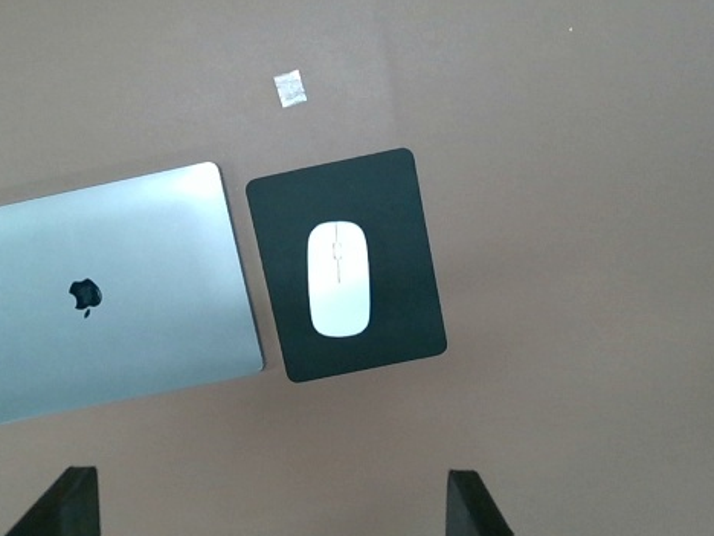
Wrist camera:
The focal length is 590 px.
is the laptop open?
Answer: no, its lid is closed.
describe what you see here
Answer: a silver laptop with a dark apple logo lies partly out of view on the left of a plain brownish surface. to its right, a white mouse sits on a black mouse pad, with a small pale square scrap above the pad. two dark gripper fingers poke in at the bottom edge.
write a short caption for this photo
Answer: a closed silver laptop beside a white mouse on a black mouse pad.
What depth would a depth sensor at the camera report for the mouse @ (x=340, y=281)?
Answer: 56.9 centimeters.
